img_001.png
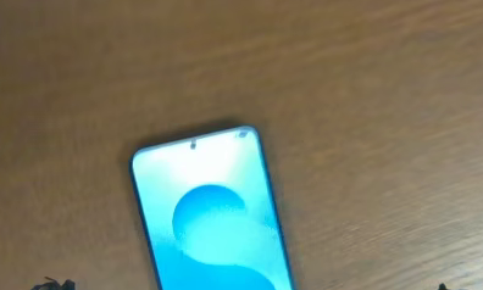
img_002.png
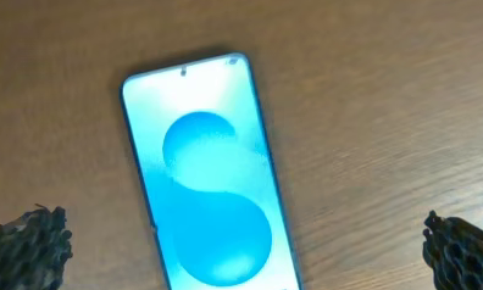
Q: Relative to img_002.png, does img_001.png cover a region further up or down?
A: Up.
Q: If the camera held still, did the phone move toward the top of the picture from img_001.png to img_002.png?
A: Yes.
